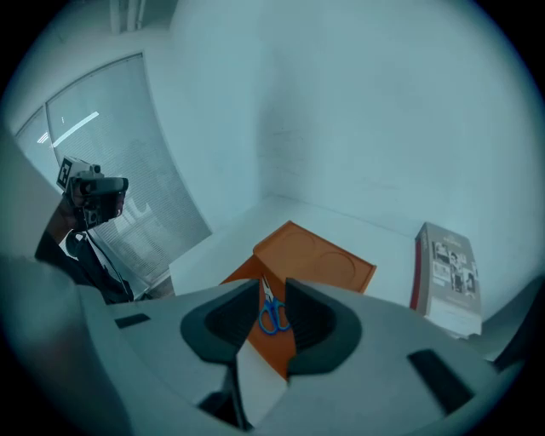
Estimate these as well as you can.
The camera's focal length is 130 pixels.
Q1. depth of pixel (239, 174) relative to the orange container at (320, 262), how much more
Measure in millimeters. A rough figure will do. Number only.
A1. 577

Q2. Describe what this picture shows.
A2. A gripper's dark jaws reach toward blue-handled scissors and an open orange box on a white table, with a grey printed box to the right and a dark device on the left.

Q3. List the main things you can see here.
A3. Scissors, open orange box, grey box, gripper jaws, table, device on the left

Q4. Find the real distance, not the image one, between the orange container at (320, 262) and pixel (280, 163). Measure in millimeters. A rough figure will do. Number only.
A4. 432

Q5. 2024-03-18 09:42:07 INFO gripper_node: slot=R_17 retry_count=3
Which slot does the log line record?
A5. The log line records slot R_17.

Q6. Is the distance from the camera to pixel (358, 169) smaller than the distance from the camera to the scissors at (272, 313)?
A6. no

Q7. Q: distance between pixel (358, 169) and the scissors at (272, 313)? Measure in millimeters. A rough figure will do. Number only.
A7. 434

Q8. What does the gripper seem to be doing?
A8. It seems to be picking up the scissors from the orange box or putting them into it.

